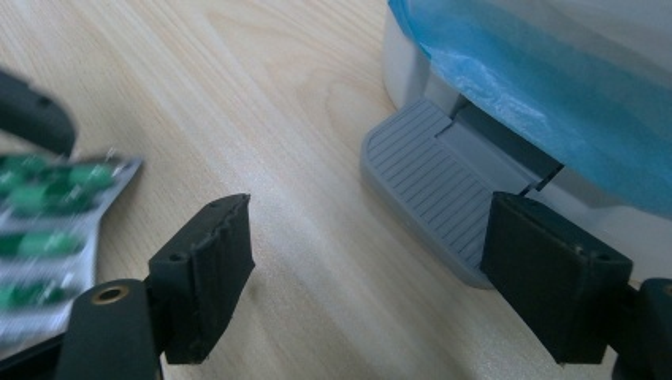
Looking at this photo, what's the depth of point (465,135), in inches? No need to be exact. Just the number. 5
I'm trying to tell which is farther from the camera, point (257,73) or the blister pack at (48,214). point (257,73)
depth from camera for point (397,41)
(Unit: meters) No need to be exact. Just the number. 0.13
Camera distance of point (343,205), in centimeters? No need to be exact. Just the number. 13
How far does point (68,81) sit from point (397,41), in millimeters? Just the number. 146
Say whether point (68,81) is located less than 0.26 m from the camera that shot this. yep
